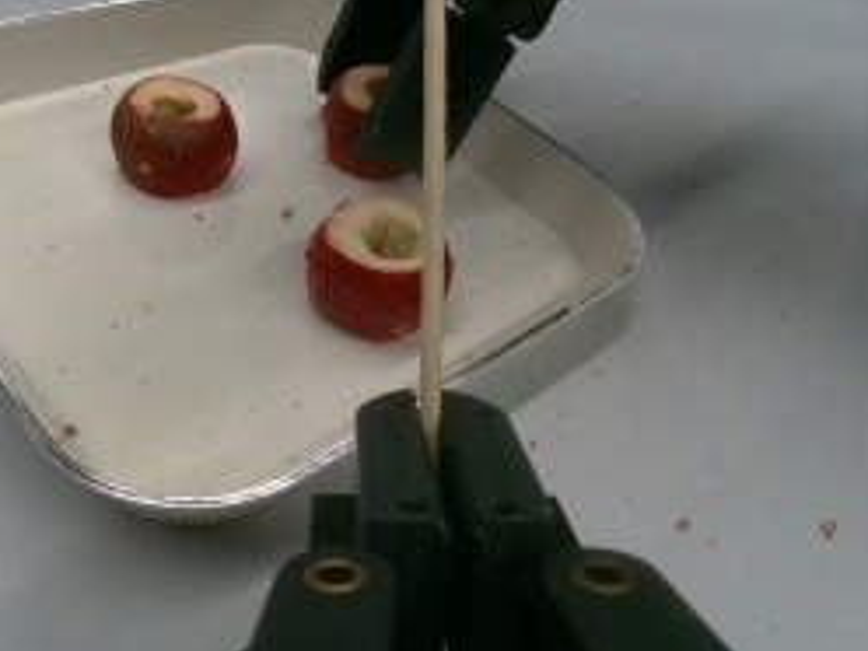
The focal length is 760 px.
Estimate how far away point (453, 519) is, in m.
0.082
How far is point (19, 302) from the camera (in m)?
0.157
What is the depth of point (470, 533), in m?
0.074
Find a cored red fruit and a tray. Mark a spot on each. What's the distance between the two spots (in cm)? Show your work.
Cored red fruit: pixel (173, 127), depth ≈ 17.3 cm
Tray: pixel (120, 299), depth ≈ 16.2 cm
Difference across the image ≈ 4.2 cm
Depth difference = 17.3 − 16.2 = 1.1 cm
Total distance = √(difference across the image² + depth difference²) = √(4.2² + 1.1²) = 4.3 cm
